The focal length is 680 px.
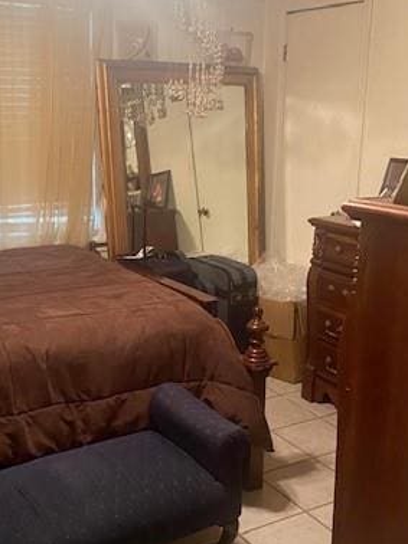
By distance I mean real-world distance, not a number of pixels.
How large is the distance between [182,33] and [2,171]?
1418 millimetres

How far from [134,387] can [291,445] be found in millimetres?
1081

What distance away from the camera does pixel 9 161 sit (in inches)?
147

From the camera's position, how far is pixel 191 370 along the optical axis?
264cm

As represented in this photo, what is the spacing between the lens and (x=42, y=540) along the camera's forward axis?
182cm

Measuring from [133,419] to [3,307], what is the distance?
687 millimetres

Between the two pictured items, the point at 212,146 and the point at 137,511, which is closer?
the point at 137,511

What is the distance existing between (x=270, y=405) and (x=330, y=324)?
557 mm

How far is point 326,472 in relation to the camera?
9.89ft

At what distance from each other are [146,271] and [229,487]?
1628 mm

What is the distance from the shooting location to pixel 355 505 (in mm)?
1571

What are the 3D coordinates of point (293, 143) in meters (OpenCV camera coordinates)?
(0.57, -0.83, 4.42)

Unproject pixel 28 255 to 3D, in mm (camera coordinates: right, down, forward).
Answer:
(-938, -87, 3572)

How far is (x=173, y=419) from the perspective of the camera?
92.6 inches

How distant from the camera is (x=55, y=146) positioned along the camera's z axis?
3.80 metres

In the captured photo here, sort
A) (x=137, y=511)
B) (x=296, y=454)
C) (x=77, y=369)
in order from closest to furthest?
(x=137, y=511) < (x=77, y=369) < (x=296, y=454)

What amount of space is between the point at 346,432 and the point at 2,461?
1226 millimetres

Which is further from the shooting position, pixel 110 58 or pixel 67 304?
pixel 110 58

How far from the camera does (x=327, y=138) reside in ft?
13.6

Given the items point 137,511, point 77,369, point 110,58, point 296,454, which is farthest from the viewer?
point 110,58

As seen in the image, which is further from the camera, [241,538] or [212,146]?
[212,146]

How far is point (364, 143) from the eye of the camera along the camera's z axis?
3.92 meters

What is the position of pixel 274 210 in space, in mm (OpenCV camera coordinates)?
(473, -410, 4607)
